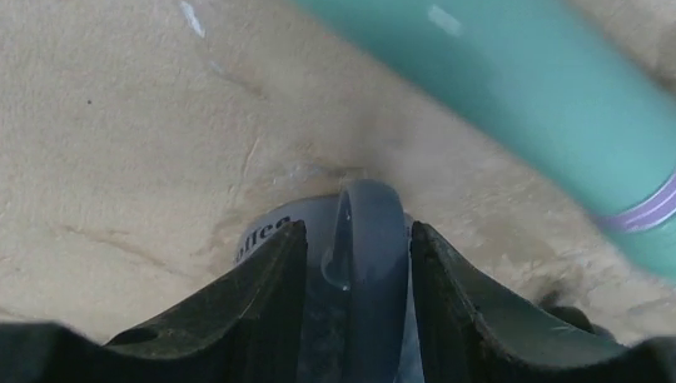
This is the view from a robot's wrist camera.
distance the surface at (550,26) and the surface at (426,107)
Best guess: 4.5 centimeters.

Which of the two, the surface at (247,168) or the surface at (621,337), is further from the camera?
the surface at (621,337)

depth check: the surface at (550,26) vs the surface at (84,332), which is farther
Farther: the surface at (84,332)

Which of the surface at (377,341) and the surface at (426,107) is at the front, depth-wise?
The surface at (377,341) is nearer the lens.

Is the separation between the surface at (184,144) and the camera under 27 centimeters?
yes

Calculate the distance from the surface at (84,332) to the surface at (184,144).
I get 11.1 centimeters.

